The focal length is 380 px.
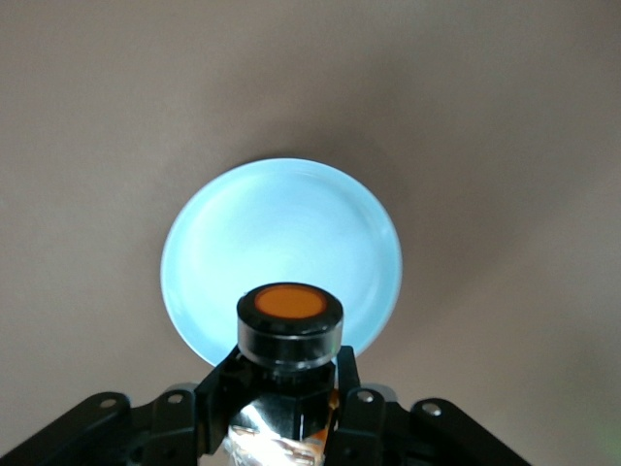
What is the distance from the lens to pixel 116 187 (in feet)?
0.889

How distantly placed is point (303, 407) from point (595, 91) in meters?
0.359

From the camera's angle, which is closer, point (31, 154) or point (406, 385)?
point (31, 154)

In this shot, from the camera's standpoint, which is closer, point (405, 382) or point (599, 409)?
point (405, 382)

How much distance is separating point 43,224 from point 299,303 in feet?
0.768

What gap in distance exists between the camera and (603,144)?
33.0 centimetres

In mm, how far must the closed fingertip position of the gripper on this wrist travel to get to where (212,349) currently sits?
158

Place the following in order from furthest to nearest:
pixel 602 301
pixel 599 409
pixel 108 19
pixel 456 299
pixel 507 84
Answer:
pixel 599 409 → pixel 602 301 → pixel 456 299 → pixel 507 84 → pixel 108 19

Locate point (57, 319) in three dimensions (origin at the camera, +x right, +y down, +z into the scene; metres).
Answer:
(-0.198, 0.064, 0.289)

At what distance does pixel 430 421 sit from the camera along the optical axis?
103mm

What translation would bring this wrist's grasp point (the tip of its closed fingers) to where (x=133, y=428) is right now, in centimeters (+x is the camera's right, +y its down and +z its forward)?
(-4.0, -0.8, -6.0)

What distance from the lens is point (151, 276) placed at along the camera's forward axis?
0.293 m

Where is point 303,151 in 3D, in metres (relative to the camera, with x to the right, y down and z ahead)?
(-0.008, -0.065, 0.287)

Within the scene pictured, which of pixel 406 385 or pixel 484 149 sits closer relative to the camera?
pixel 484 149

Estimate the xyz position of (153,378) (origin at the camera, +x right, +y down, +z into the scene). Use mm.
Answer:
(-135, 119, 316)

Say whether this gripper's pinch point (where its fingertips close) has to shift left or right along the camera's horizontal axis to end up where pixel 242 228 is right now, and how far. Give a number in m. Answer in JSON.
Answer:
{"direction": "left", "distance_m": 0.044}

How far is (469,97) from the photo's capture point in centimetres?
29.9

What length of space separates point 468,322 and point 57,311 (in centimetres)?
35.2

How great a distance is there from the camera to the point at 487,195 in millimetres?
324

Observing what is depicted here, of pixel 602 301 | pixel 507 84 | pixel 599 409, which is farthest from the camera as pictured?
pixel 599 409

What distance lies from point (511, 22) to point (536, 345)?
29.9 cm

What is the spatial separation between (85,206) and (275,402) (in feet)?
0.748

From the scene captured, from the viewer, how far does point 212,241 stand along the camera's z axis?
28.7cm

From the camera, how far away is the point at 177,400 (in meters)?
0.114

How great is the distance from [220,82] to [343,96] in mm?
89

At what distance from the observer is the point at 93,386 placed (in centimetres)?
30.9

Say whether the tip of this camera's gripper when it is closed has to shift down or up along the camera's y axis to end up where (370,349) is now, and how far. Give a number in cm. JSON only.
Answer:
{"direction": "down", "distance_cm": 4.2}
